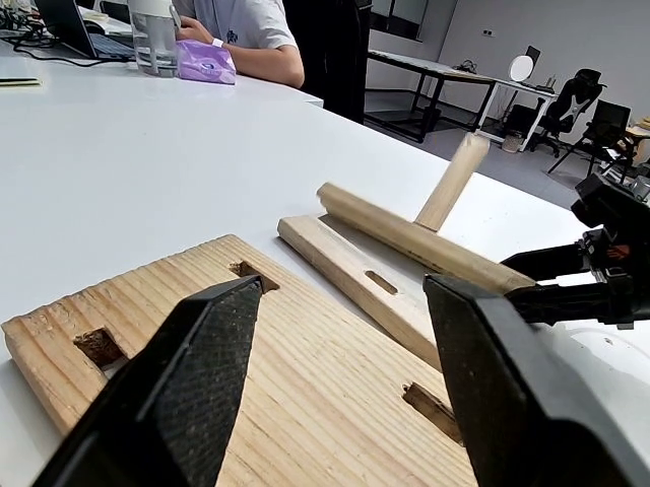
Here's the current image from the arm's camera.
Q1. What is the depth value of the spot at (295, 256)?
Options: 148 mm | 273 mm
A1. 273 mm

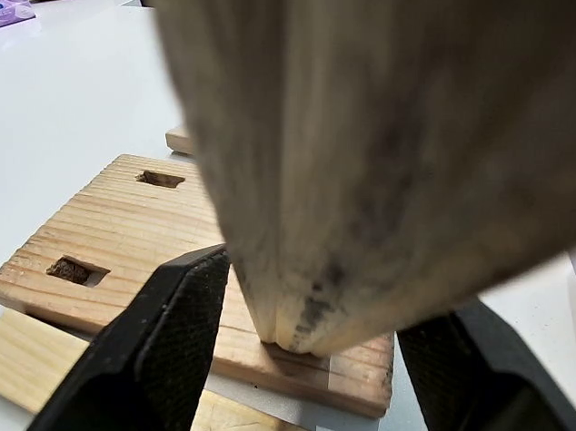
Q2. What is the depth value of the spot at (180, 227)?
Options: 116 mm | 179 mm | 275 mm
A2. 179 mm

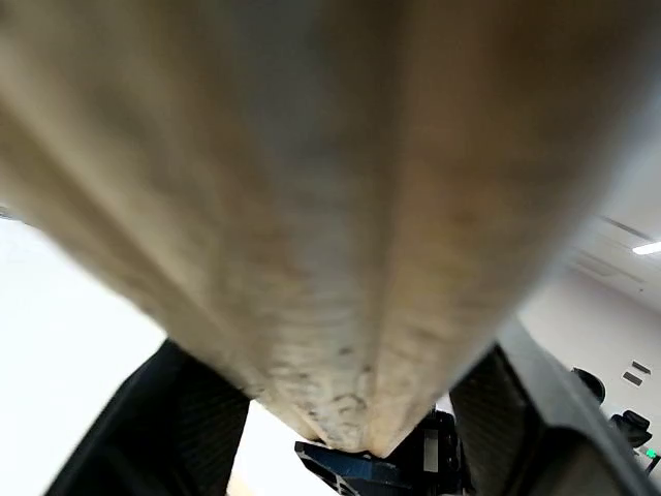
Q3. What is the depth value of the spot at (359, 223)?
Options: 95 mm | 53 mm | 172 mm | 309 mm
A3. 53 mm

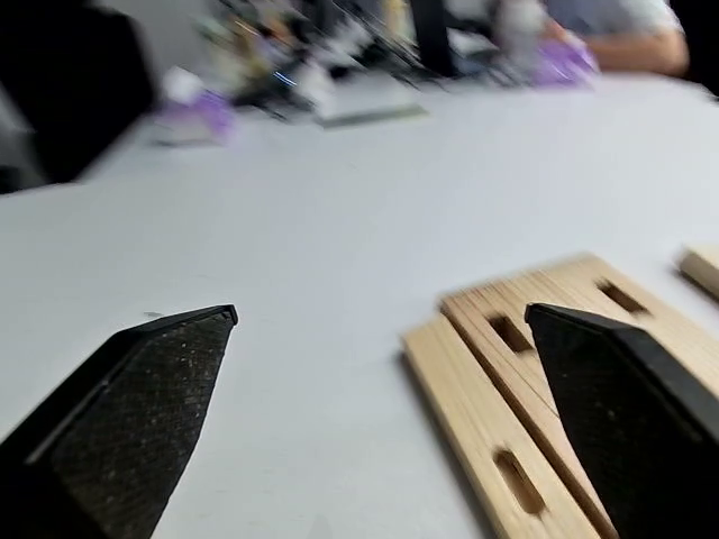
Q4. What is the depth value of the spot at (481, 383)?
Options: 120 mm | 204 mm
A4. 204 mm

